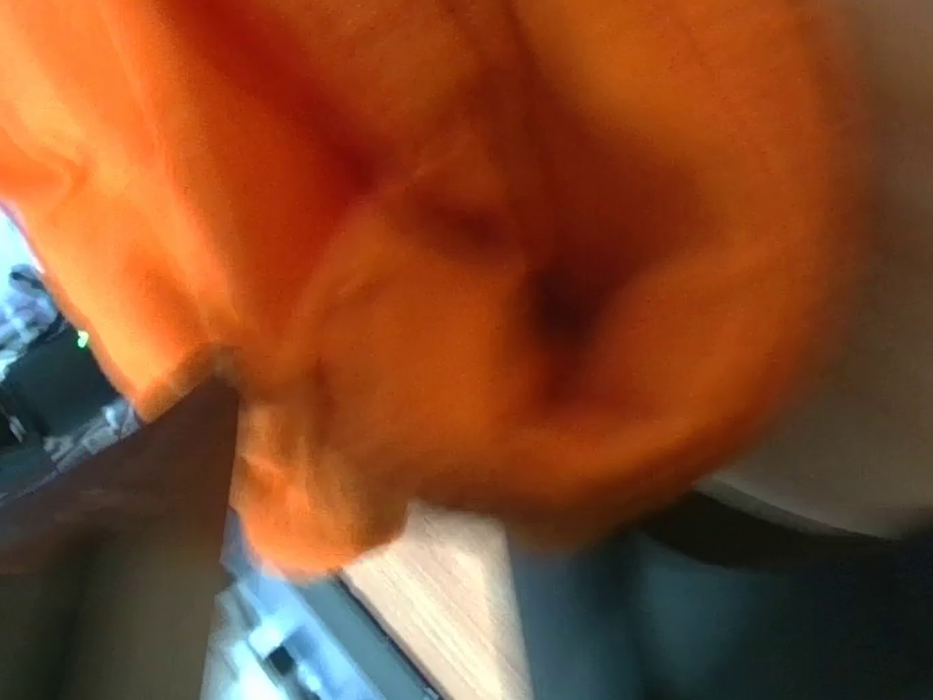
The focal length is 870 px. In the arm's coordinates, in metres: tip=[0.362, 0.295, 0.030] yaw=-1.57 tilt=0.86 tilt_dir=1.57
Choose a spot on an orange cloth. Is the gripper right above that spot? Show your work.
Orange cloth: at (354, 43)
Spot straight below the gripper: (434, 309)
Error right in the image ≈ 0.008 m, after correcting for the viewing angle (in raw pixels, the point is left of the landing spot)
Error up in the image ≈ 0.073 m
Image right, in the arm's axes = (cos(yaw), sin(yaw)) = (cos(-1.57), sin(-1.57)) = (0.001, -1.000)
Image up, in the arm's axes = (-sin(yaw), cos(yaw)) = (1.000, 0.001)
Move = error right × image right + error up × image up = 0.008 × (0.001, -1.000) + 0.073 × (1.000, 0.001) = (0.073, -0.008) m
Target = tip + move = (0.362, 0.295) + (0.073, -0.008) = (0.435, 0.287) m
Distance to move = √(0.073² + (-0.008)²) = 0.073 m
Lined up (within 0.02 m)? 0.073 ≥ 0.02, so no
